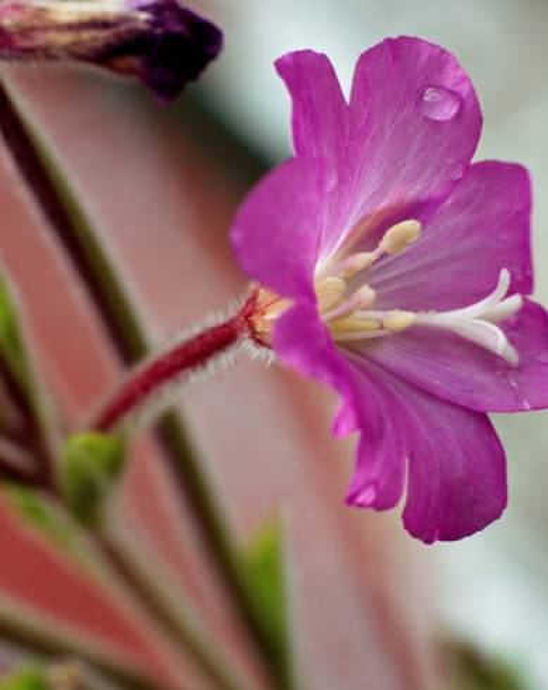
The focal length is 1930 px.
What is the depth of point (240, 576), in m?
0.132
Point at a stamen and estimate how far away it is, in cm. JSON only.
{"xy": [350, 265], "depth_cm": 10.4}
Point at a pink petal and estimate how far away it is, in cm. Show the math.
Pixel: (405, 433)
Edge pixels: (281, 320), (492, 520)
Apparent size = √((492 − 281)² + (520 − 320)²) = 291 px
Physical size ≈ 1.5 cm
Distance from the camera = focal length × physical size ÷ apparent size = 1930 × 1.5 ÷ 291 = 9.9 cm
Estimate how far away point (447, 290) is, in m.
0.108
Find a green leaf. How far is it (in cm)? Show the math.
Pixel: (269, 587)
Edge pixels: (261, 527), (286, 675)
Apparent size = √((286 − 261)² + (675 − 527)²) = 150 px
Physical size ≈ 1.0 cm
Distance from the camera = focal length × physical size ÷ apparent size = 1930 × 1.0 ÷ 150 = 12.9 cm
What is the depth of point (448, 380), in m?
0.103
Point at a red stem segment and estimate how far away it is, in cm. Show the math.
Pixel: (171, 368)
Edge pixels: (93, 424), (247, 316)
Apparent size = √((247 − 93)² + (424 − 316)²) = 188 px
Physical size ≈ 1.0 cm
Distance from the camera = focal length × physical size ÷ apparent size = 1930 × 1.0 ÷ 188 = 10.3 cm
